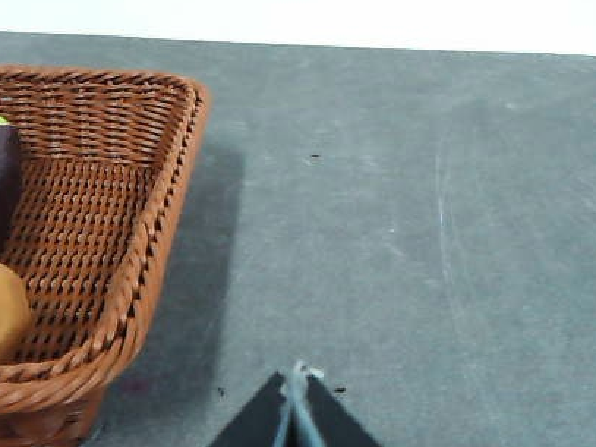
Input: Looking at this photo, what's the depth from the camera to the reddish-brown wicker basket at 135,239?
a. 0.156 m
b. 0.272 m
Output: b
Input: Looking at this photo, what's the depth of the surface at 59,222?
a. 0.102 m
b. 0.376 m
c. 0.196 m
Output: b
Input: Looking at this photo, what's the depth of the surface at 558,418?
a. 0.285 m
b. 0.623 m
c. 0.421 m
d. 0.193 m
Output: a
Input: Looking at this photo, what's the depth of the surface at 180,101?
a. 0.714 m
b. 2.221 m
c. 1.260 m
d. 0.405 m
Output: d
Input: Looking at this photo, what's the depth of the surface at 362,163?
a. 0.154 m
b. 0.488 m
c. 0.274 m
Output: b
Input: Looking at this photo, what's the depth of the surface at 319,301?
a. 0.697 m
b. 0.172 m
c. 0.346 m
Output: c
